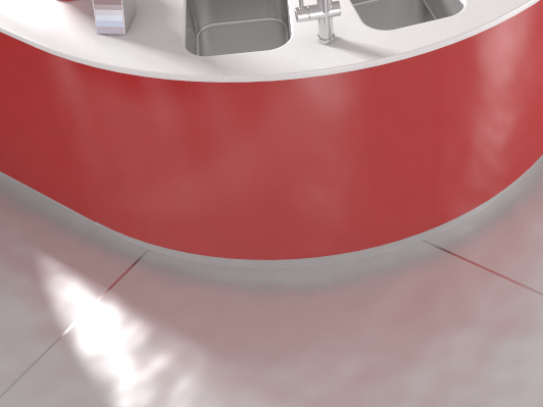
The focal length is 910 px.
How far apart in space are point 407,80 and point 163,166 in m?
0.80

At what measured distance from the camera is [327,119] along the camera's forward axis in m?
2.62

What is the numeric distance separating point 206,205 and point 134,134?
33cm

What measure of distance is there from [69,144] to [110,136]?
232 mm

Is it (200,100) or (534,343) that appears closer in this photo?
(200,100)

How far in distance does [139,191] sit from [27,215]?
0.69 metres

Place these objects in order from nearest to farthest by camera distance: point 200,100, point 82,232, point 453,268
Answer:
point 200,100
point 453,268
point 82,232

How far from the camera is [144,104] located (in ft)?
8.70

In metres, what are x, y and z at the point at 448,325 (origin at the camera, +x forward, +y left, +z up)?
(2.93, -0.58, -0.40)

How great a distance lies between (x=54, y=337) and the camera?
3.04 m

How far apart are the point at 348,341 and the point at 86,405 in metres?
0.86

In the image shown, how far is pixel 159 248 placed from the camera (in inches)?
127

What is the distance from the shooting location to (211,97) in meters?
2.57

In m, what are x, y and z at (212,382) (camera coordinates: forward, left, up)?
(2.86, 0.19, -0.57)

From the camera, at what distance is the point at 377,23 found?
115 inches

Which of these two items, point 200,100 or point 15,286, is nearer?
point 200,100

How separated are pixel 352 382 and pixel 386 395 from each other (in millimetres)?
115

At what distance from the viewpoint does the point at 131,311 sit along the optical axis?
3.09 meters

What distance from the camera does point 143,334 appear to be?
302 cm

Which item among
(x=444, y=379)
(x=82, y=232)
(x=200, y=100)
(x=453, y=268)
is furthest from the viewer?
(x=82, y=232)

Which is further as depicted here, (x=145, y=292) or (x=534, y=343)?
(x=145, y=292)

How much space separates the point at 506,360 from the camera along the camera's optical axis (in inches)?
111

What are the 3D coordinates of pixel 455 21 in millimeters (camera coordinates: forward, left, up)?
(2584, -522, 514)
